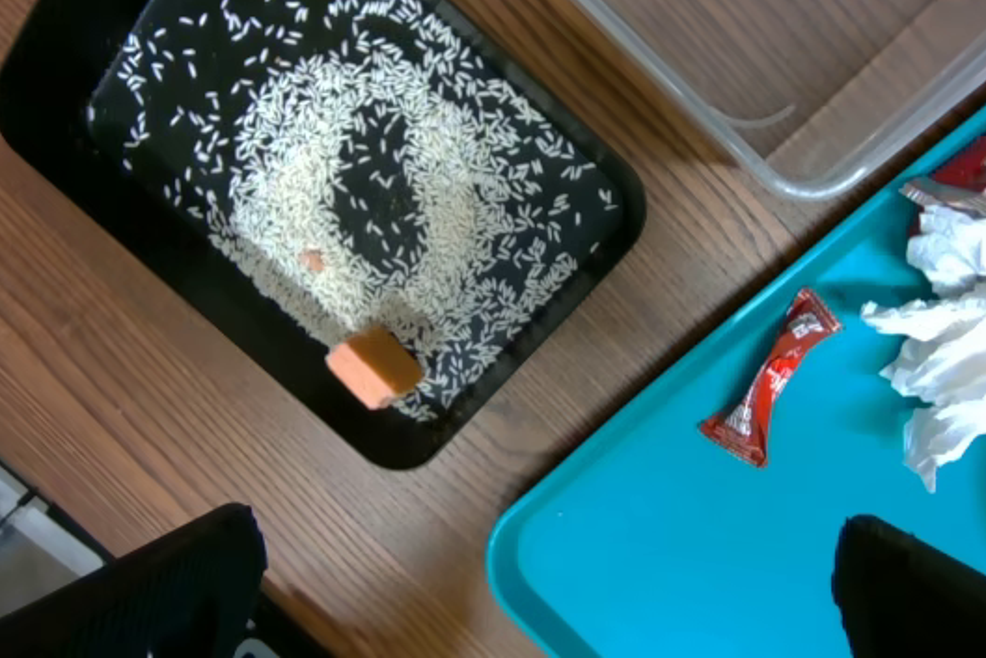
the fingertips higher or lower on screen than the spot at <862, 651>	higher
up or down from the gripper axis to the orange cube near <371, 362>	down
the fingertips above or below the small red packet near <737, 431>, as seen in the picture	below
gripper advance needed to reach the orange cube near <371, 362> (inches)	7.1
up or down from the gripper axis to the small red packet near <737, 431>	down
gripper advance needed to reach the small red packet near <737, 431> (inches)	6.6
